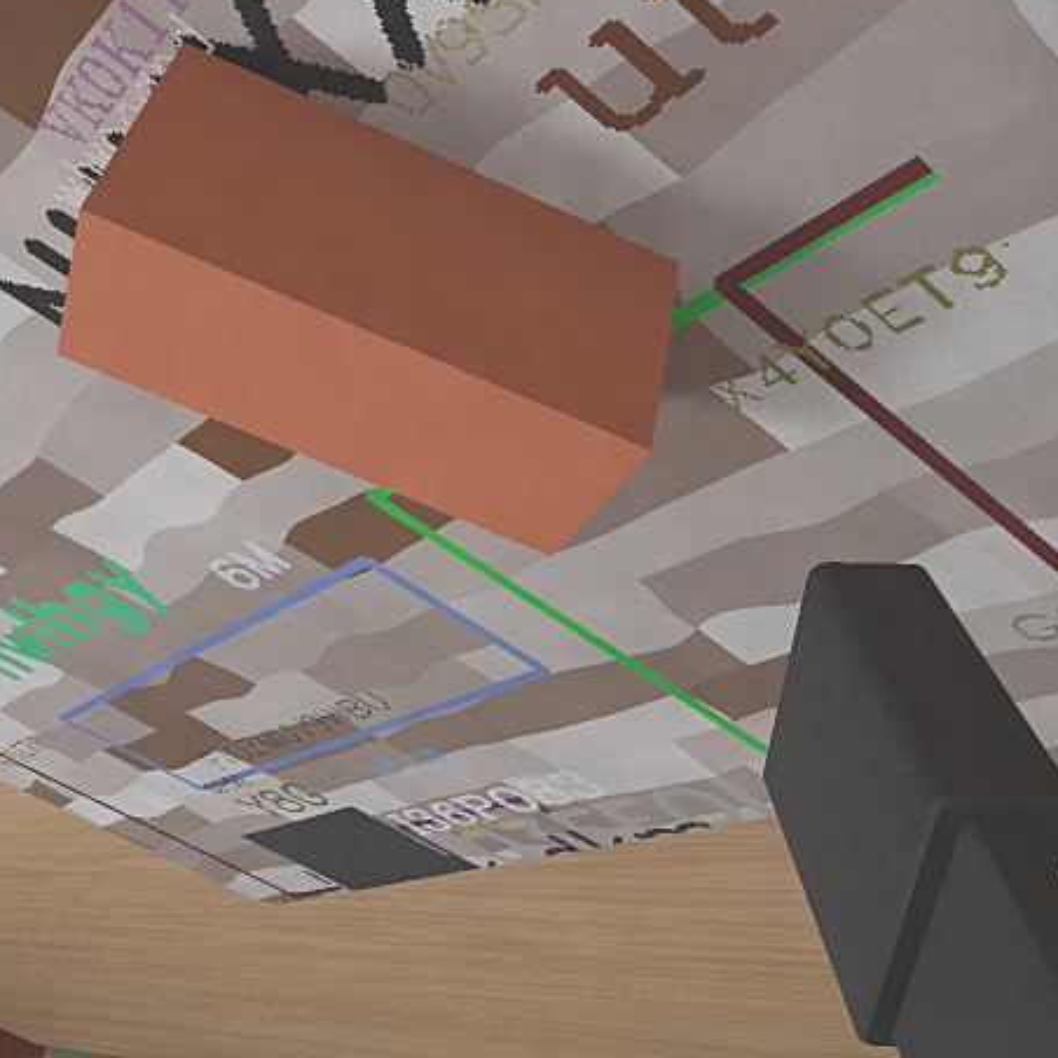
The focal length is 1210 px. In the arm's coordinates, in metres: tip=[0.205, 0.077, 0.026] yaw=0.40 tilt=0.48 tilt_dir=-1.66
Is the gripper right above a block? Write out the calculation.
Block: pixel (368, 305)
Where the gripper would land: (546, 75)
Error right in the picture: about -0.016 m
Error up in the picture: about -0.017 m
Picture right, in the arm's axes = (cos(yaw), sin(yaw)) = (cos(0.40), sin(0.40)) = (0.921, 0.389)
Picture up, in the arm's axes = (-sin(yaw), cos(yaw)) = (-0.389, 0.921)
Move = error right * picture right + error up * picture up = -0.016 * (0.921, 0.389) + (-0.017) * (-0.389, 0.921) = (-0.008, -0.022) m
Target = tip + move = (0.205, 0.077) + (-0.008, -0.022) = (0.197, 0.055) m
Distance to move = sqrt((-0.008)^2 + (-0.022)^2) = 0.023 m
Lined up (within 0.02 m)? 0.023 >= 0.02, so no
